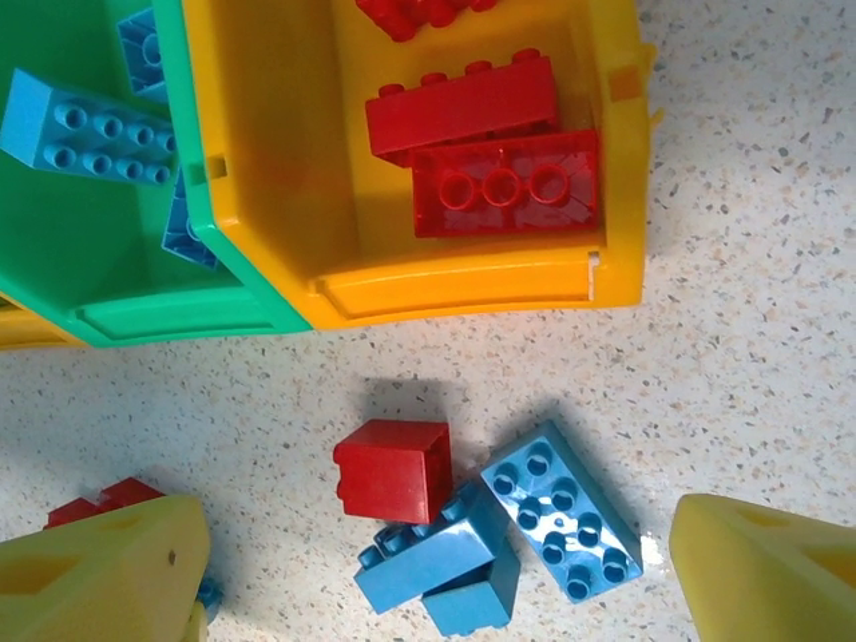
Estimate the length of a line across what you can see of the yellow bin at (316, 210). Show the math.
Physical size: about 12.1 cm
Opposite edges: (206, 164), (648, 164)
Size in the image = 648 - 206 = 442 px
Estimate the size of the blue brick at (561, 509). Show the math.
Physical size: about 6.3 cm
Opposite edges: (514, 443), (616, 585)
Size in the image = sqrt((616 - 514)^2 + (585 - 443)^2) = 175 px
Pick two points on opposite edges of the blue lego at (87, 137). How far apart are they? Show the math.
Physical size: about 3.3 cm
Opposite edges: (75, 175), (101, 97)
Size in the image = sqrt((101 - 75)^2 + (175 - 97)^2) = 82 px
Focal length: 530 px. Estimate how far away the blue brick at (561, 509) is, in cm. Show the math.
Distance from the camera = focal length * physical size / size in the image = 530 * 6.3 / 175 = 19.1 cm
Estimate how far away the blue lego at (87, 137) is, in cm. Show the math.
Distance from the camera = focal length * physical size / size in the image = 530 * 3.3 / 82 = 21.3 cm
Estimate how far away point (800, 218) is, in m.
0.175
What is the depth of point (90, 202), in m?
0.237
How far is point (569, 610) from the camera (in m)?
0.225
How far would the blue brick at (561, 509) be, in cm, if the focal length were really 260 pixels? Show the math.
Distance from the camera = focal length * physical size / size in the image = 260 * 6.3 / 175 = 9.4 cm
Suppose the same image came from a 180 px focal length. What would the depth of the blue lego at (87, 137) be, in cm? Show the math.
Distance from the camera = focal length * physical size / size in the image = 180 * 3.3 / 82 = 7.2 cm
